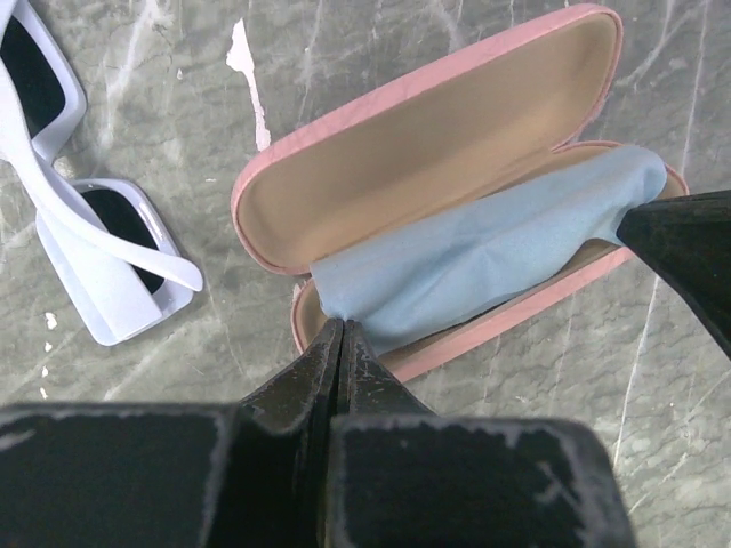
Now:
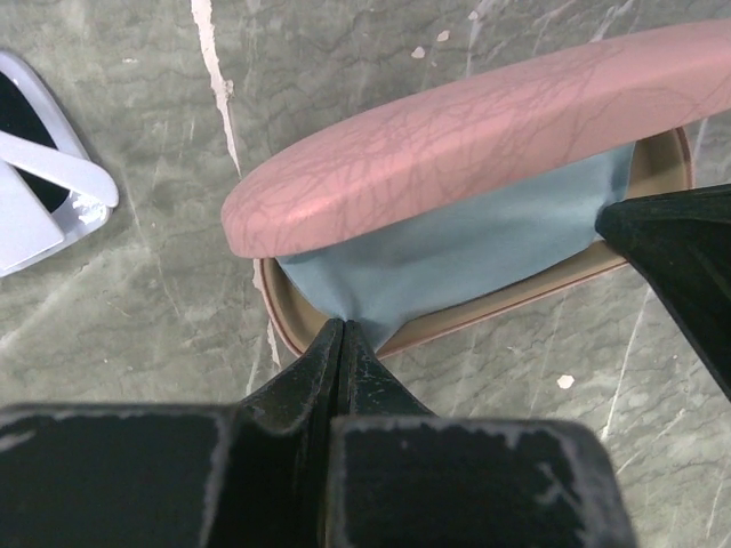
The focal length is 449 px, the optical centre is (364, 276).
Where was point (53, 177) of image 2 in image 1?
[153, 269]
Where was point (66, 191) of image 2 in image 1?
[162, 279]
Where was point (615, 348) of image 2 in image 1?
[613, 397]
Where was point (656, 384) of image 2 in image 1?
[656, 429]
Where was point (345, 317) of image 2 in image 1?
moved
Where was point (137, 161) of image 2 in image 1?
[213, 253]
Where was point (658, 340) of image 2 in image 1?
[654, 389]
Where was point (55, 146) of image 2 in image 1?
[157, 247]
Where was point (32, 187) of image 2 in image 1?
[141, 277]
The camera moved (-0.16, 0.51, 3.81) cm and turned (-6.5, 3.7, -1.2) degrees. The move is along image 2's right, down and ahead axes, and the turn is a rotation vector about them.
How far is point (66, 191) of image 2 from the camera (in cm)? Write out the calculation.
Same point in image 1: (162, 279)
Lens distortion: small
With the camera's turn undone = (162, 279) rotated by (6.5, -3.7, 1.2) degrees = (125, 222)
Parallax in x = 125 - 66 = 59 px
Pixels from centre = 125 - 364 = -239 px
Depth = (focal length * move right - pixels from centre * move ahead) / parallax = (449 * (-0.16) - (-239) * 3.81) / 59 = (-71.84 - (-910.59)) / 59 = 838.75 / 59 = 14.2 cm
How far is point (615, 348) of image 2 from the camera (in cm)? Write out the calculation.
Same point in image 1: (613, 397)
Lens distortion: small
With the camera's turn undone = (613, 397) rotated by (6.5, -3.7, 1.2) degrees = (569, 345)
Parallax in x = 569 - 615 = -46 px
Pixels from centre = 569 - 364 = 205 px
Depth = (focal length * move right - pixels from centre * move ahead) / parallax = (449 * (-0.16) - 205 * 3.81) / (-46) = (-71.84 - 781.05) / (-46) = -852.89 / (-46) = 18.5 cm
